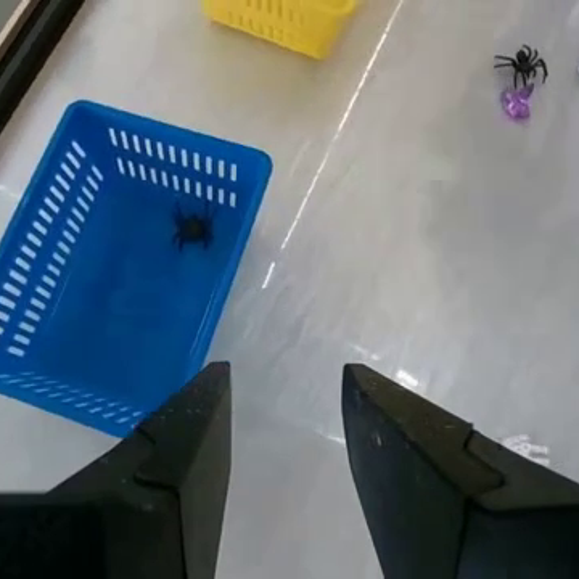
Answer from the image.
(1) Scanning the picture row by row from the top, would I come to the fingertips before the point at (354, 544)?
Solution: Yes.
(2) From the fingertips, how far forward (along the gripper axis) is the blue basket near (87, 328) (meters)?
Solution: Still 0.175 meters.
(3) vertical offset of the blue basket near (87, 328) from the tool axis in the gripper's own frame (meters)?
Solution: You'd move 0.064 meters down.
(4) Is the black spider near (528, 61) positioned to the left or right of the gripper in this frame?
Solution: That's right.
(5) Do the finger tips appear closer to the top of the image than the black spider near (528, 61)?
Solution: No.
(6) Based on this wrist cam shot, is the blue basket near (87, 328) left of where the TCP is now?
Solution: yes
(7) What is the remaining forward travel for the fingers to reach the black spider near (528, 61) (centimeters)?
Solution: I'd say 27.3 centimeters.
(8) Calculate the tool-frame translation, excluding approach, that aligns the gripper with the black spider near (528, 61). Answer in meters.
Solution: Shift 0.176 meters right and 0.083 meters up.
